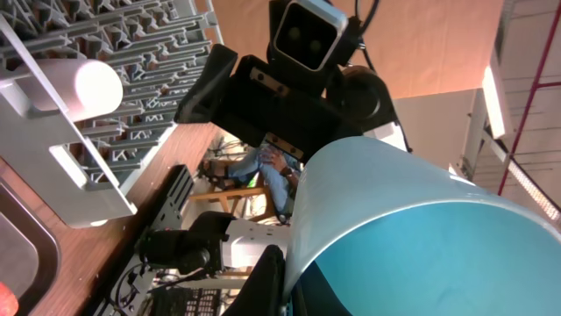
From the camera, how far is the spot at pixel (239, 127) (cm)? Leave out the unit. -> 24.9
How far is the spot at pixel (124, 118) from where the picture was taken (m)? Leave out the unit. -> 0.464
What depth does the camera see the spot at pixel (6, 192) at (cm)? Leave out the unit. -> 28.9
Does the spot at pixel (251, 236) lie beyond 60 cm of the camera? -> nope
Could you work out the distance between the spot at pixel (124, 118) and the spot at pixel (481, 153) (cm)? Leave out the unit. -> 412.1
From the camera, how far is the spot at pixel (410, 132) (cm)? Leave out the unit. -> 387.7
